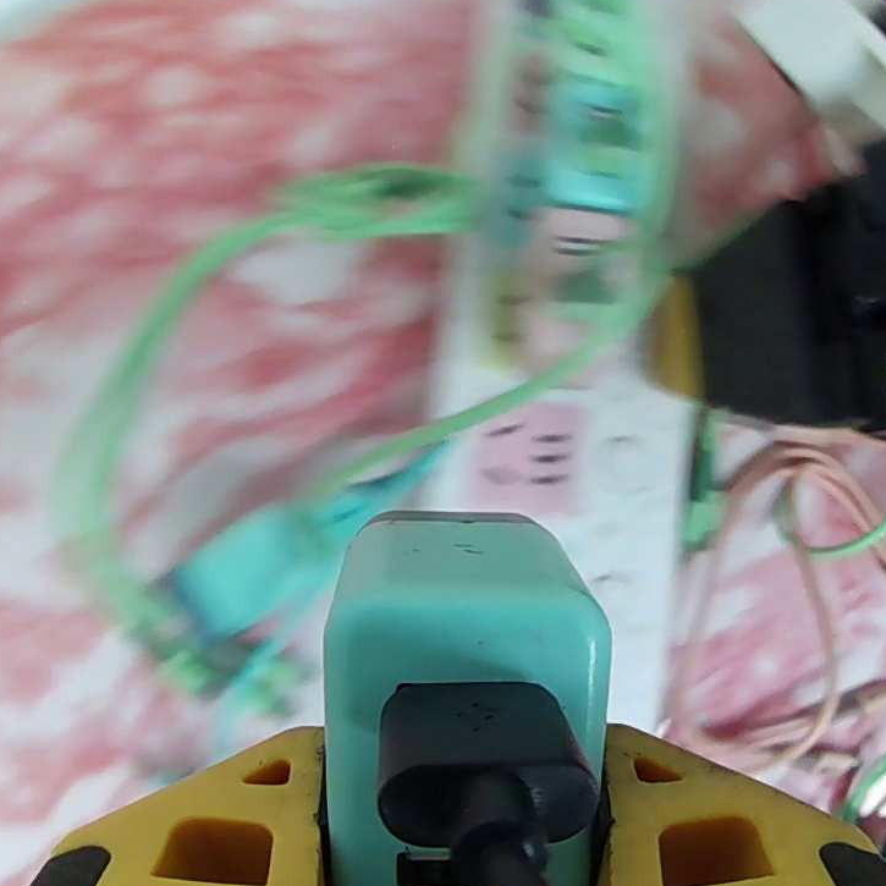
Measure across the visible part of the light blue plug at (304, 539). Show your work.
Physical size ≈ 8.7 cm
Edge pixels: (184, 609), (435, 463)
Apparent size = √((435 - 184)² + (609 - 463)²) = 290 px
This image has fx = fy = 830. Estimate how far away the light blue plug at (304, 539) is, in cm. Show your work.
Distance from the camera = focal length × physical size / apparent size = 830 × 8.7 / 290 = 24.9 cm
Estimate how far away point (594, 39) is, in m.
0.23
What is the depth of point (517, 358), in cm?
25.3
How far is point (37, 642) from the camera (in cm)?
25.9
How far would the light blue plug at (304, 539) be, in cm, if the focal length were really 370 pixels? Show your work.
Distance from the camera = focal length × physical size / apparent size = 370 × 8.7 / 290 = 11.1 cm
